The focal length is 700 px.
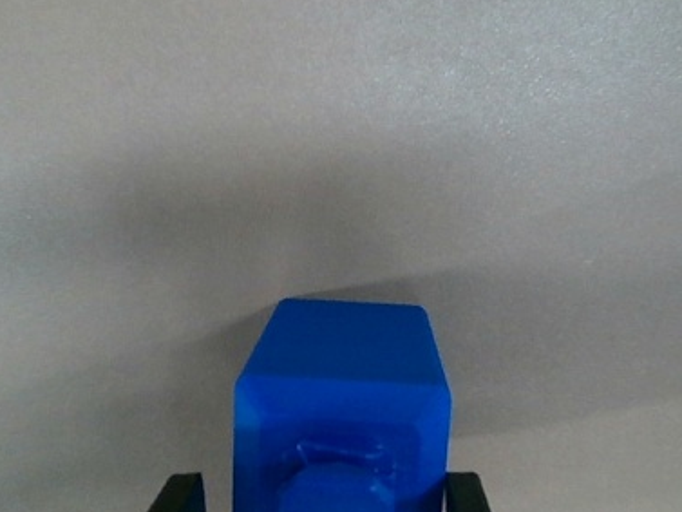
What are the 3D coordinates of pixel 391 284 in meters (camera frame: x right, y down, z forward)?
(0.015, 0.009, 0.208)

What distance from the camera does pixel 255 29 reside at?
199mm

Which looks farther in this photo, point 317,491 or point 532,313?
point 532,313

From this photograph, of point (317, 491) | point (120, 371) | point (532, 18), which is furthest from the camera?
point (120, 371)

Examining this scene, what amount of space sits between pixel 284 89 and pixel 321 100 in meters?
0.011

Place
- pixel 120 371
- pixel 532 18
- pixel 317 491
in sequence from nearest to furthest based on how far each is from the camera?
pixel 317 491, pixel 532 18, pixel 120 371

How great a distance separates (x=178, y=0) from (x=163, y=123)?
0.035 meters

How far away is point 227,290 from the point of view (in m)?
0.211

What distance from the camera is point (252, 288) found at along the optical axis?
21.1cm

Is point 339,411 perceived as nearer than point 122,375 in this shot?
Yes

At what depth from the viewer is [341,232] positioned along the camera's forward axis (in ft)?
0.678

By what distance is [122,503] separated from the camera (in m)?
0.224

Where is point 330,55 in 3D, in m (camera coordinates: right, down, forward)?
(-0.003, -0.057, 0.199)

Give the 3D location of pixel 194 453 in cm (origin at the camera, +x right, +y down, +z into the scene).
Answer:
(-4.5, 6.2, 22.0)

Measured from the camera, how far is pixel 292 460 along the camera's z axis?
0.464 ft

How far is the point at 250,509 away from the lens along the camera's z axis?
5.65 inches

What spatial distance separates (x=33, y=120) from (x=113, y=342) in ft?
0.229

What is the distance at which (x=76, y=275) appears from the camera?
213 mm

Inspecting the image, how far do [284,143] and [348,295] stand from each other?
49 millimetres

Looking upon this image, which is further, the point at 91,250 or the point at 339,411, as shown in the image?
the point at 91,250

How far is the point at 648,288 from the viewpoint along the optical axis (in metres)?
0.205

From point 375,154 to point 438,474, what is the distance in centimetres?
9.6
